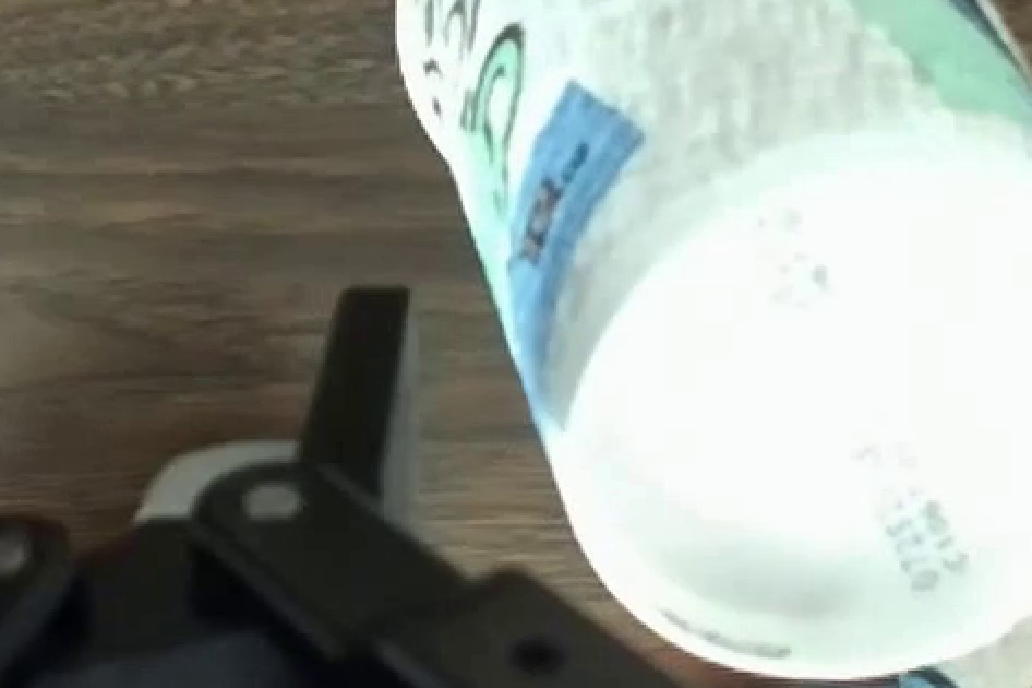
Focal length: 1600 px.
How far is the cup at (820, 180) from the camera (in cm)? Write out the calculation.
Physical size ≈ 5.8 cm
Endpoints: (511, 349), (1025, 70)
Size in the image = √((1025 - 511)² + (349 - 70)²) = 585 px
Depth = focal length · physical size / size in the image = 1600 · 5.8 / 585 = 15.9 cm
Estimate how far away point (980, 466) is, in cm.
15.4
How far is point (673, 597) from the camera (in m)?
0.16
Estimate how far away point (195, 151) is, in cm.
25.9
